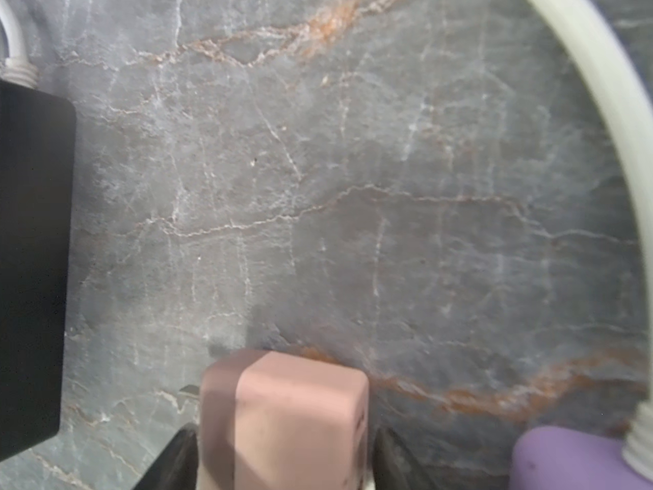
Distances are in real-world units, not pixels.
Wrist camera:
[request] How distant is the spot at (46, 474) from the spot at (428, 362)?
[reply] About 0.205 metres
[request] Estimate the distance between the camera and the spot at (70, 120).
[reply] About 0.144 metres
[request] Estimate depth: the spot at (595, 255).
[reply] About 0.091 metres
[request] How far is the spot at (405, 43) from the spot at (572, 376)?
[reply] About 0.093 metres
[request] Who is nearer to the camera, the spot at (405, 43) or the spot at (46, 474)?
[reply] The spot at (405, 43)
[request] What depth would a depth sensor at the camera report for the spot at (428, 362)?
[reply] About 0.103 metres
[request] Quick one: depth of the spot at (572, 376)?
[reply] About 0.093 metres
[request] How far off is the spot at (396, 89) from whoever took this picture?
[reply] About 0.104 metres
